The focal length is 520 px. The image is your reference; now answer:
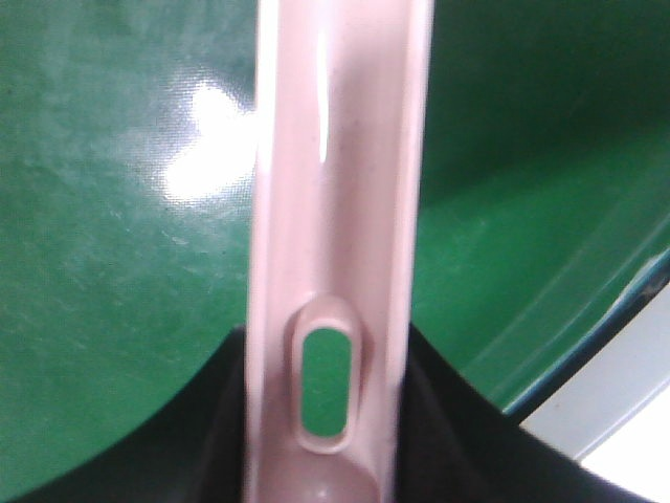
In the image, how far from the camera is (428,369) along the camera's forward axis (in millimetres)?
93

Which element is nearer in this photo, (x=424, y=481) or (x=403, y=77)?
(x=424, y=481)

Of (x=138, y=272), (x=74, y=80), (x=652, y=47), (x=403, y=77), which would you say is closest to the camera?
(x=403, y=77)

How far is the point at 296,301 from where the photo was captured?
11.5 centimetres

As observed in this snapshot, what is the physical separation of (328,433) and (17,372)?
14.7 cm

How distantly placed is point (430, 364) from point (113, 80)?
0.145 m

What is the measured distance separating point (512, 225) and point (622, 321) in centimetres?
5.2

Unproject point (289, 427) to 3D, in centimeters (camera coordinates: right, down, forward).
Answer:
(-0.4, 2.9, 7.6)

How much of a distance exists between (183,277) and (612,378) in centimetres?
16.4

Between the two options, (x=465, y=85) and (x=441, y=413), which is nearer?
(x=441, y=413)

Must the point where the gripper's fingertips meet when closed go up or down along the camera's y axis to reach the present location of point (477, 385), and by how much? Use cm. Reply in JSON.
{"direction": "down", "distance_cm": 3.7}

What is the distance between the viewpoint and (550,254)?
7.51 inches

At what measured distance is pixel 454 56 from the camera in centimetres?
16.5

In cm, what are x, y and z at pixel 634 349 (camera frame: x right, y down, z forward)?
(11.0, 4.2, 18.1)

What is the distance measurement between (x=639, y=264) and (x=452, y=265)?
2.56 inches

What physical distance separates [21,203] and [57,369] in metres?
0.083

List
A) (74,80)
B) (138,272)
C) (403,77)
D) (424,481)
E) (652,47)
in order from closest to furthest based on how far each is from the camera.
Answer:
(424,481), (403,77), (652,47), (74,80), (138,272)

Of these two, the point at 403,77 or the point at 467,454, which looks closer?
the point at 467,454

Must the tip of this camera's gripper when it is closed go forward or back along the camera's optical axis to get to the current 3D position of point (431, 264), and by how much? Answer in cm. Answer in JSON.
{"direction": "forward", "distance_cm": 7.8}

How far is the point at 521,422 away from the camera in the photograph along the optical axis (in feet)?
0.714

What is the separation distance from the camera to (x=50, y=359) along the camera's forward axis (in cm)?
23.7

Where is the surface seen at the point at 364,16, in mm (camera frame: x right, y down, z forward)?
(10, -46, 113)

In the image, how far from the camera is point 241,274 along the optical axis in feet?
0.682

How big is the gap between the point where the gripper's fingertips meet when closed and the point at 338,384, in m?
0.127

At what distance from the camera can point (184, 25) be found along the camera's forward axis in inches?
6.66

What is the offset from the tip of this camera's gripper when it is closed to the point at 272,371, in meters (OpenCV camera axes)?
(-0.010, 0.000, -0.013)

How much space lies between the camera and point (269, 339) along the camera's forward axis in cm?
10.6
